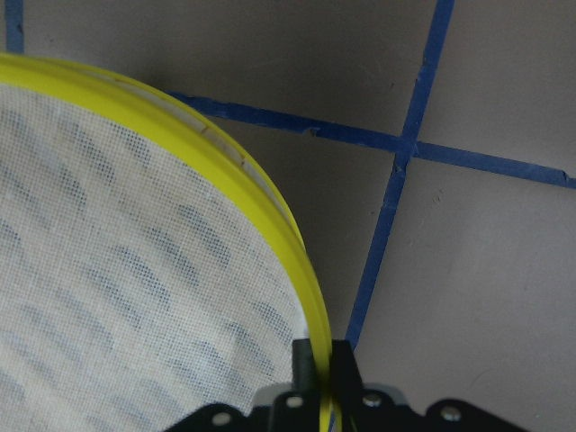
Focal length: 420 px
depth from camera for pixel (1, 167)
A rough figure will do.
6 in.
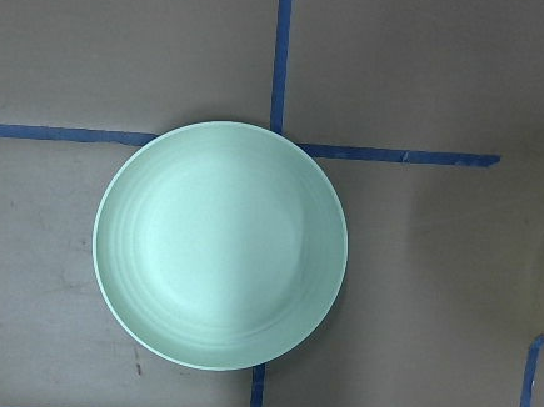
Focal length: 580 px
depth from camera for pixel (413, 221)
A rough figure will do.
19 in.
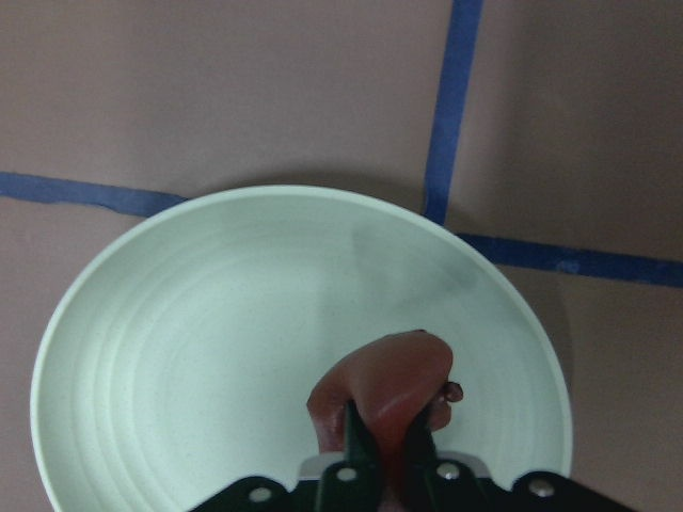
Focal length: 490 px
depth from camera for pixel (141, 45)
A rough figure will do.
7 in.
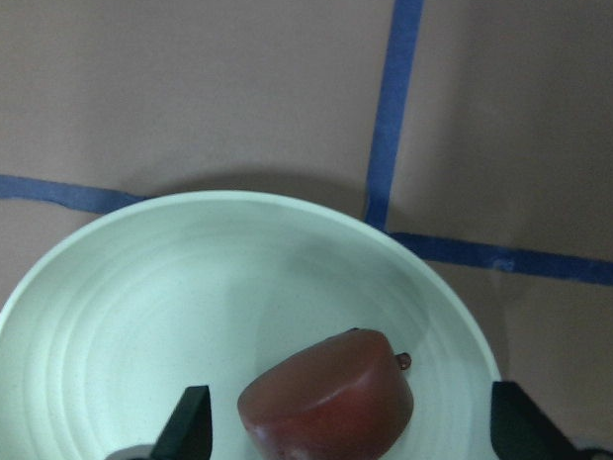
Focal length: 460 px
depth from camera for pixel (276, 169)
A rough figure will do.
7 in.
